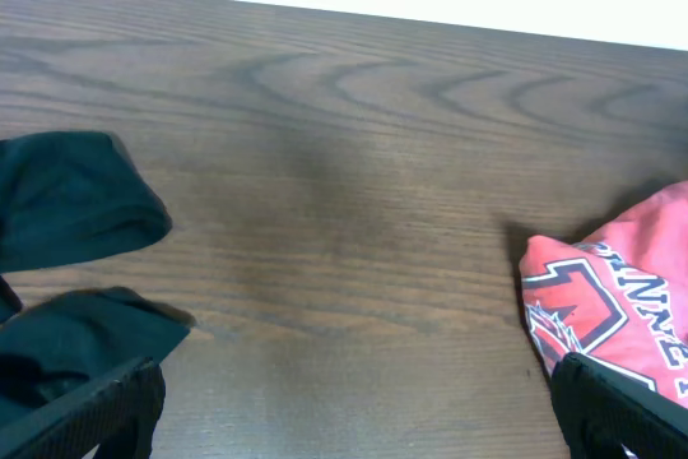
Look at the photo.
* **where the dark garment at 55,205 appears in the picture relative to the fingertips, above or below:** Above.
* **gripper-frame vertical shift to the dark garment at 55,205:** Down 5 centimetres.
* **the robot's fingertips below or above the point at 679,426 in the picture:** Above.
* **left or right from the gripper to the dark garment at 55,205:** Left.
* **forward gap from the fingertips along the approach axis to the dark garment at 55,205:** 21 centimetres.
